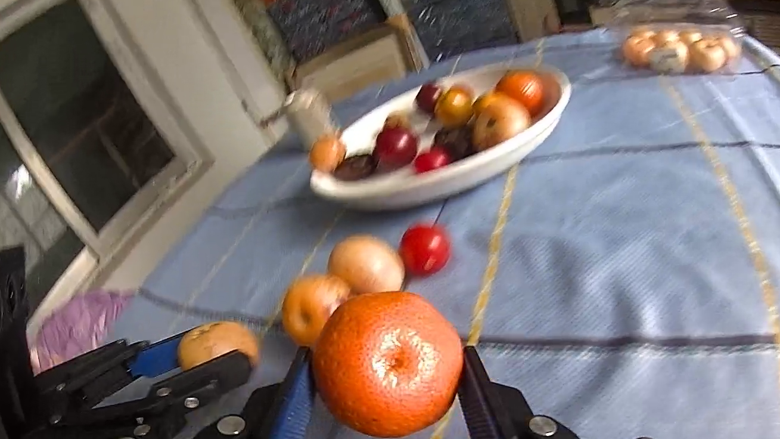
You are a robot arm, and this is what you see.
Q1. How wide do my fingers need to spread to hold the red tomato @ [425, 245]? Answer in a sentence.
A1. Edge to edge, the red tomato @ [425, 245] spans 3.0 cm.

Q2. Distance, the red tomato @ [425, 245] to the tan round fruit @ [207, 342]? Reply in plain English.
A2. Straight-line distance, the red tomato @ [425, 245] to the tan round fruit @ [207, 342]: 13.2 cm.

